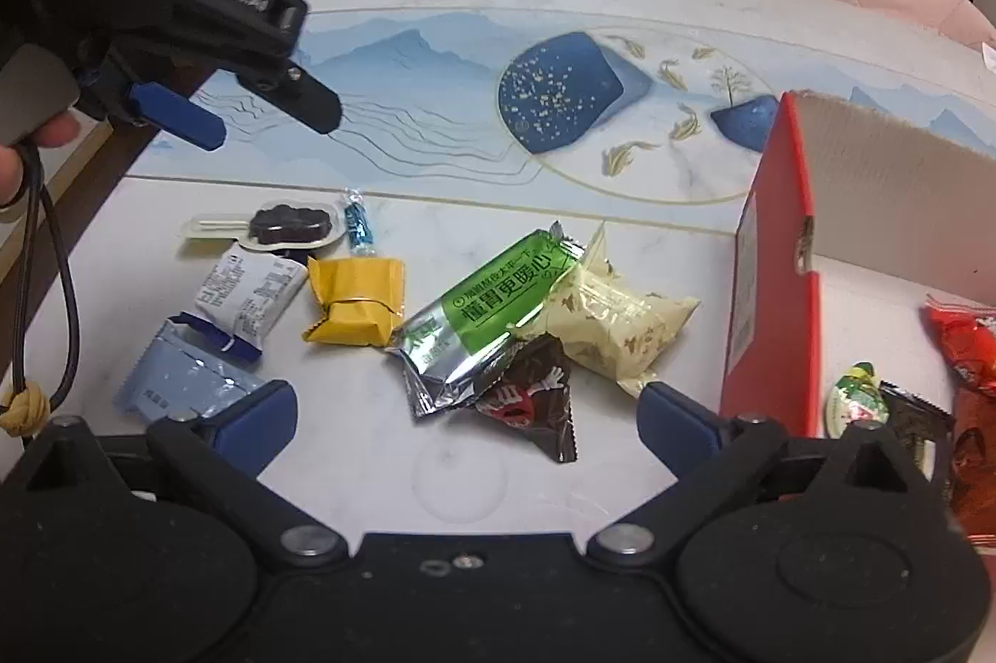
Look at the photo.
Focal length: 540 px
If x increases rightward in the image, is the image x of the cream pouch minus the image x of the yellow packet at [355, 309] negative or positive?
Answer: Positive
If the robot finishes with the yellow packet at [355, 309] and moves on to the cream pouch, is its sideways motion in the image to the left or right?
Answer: Right
